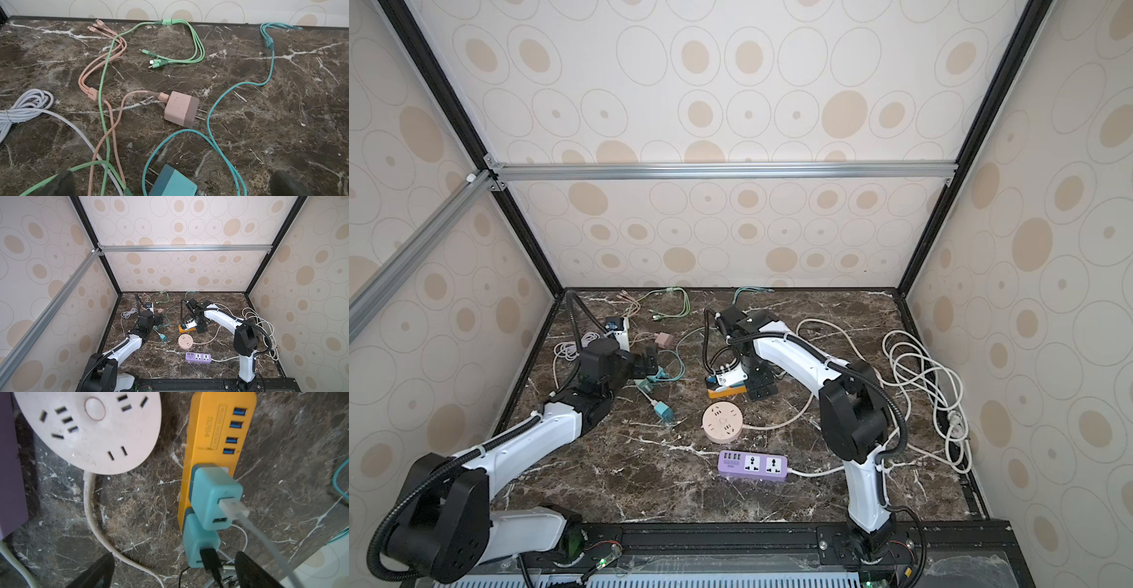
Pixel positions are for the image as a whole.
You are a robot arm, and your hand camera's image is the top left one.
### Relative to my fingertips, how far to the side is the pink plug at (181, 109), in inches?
Should be 0.6 inches right.

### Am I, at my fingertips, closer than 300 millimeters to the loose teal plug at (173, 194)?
Yes

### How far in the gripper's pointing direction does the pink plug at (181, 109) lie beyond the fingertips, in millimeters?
Looks like 176 millimeters.

